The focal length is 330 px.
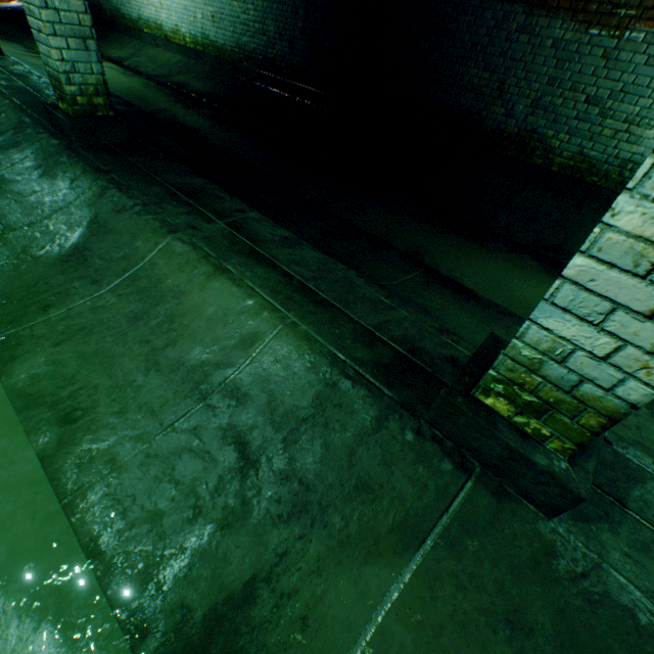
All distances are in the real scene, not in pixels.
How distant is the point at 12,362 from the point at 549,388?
9.05 ft

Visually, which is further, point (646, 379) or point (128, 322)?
point (128, 322)

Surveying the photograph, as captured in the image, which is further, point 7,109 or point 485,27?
point 485,27

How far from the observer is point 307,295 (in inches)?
86.8

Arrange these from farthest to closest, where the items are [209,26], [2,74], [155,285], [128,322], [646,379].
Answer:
[209,26] > [2,74] > [155,285] > [128,322] > [646,379]

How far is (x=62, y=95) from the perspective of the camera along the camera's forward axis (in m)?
3.38

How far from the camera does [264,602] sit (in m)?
1.29

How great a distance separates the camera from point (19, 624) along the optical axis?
125cm

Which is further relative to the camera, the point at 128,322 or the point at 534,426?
the point at 128,322

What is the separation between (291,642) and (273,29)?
31.7 ft

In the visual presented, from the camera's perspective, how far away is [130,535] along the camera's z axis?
1394mm

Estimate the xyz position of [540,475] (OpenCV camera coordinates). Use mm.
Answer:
(847, 591, 1300)

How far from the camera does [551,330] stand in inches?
44.8

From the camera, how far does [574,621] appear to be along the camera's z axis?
119 centimetres

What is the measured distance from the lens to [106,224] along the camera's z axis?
273cm

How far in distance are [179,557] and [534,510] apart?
1503mm

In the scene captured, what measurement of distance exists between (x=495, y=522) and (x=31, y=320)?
2874 millimetres

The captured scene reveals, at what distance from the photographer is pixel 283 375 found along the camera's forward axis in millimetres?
1830

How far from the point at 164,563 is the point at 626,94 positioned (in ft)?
21.2

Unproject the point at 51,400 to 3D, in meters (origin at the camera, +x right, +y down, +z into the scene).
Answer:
(-1.50, 0.40, 1.78)

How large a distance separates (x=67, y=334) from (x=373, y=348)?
76.3 inches

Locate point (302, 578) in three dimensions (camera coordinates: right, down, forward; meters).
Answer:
(-0.10, 1.03, 1.34)

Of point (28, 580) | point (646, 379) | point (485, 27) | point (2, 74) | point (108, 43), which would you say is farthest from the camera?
point (108, 43)
